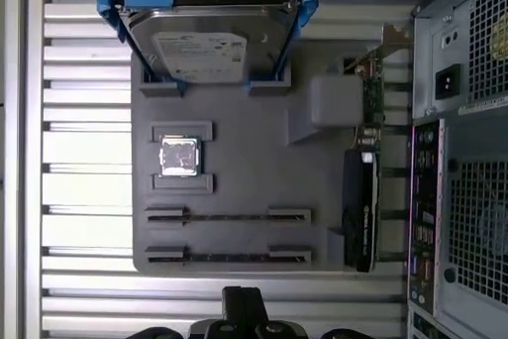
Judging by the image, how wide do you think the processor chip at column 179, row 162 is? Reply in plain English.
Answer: Something like 1.4 in.
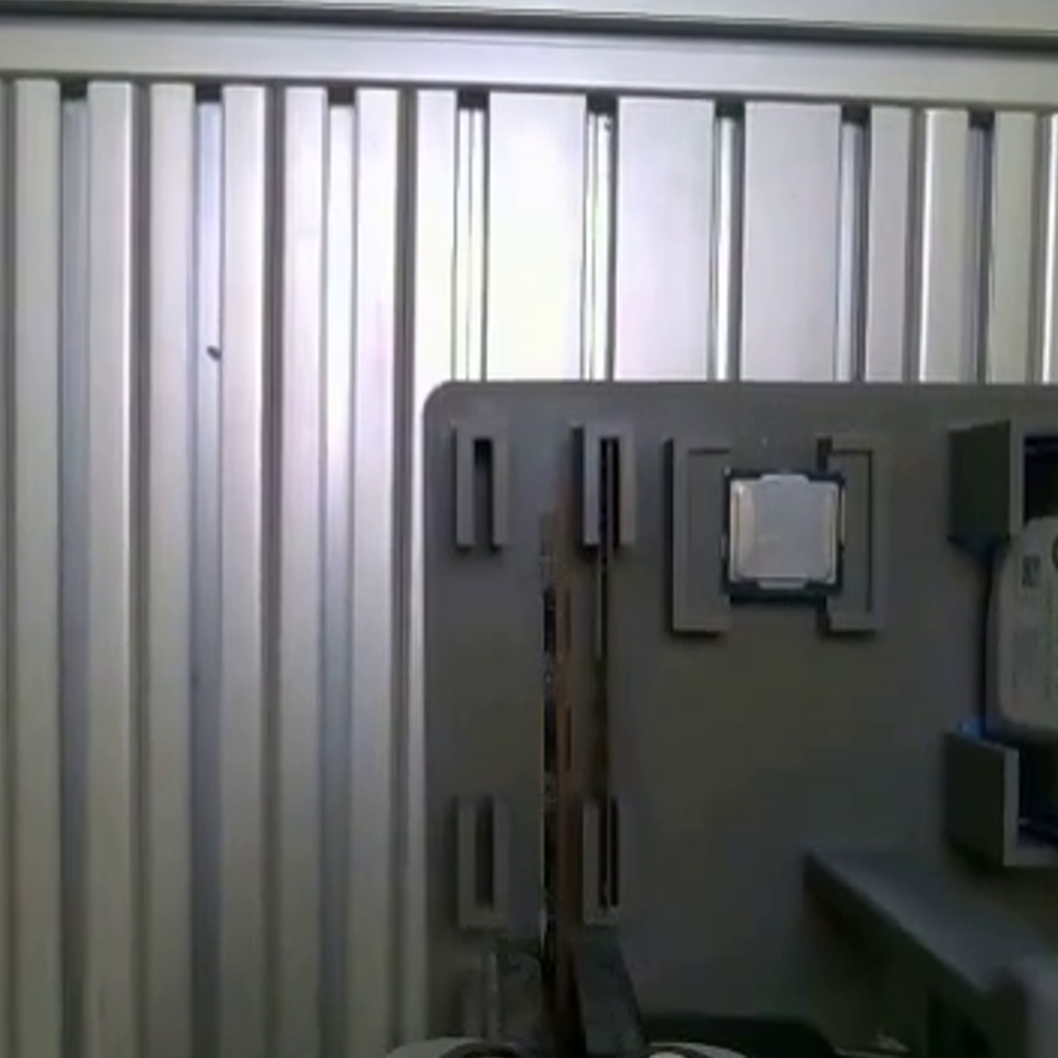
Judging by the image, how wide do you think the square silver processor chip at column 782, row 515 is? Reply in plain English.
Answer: Something like 1.3 in.
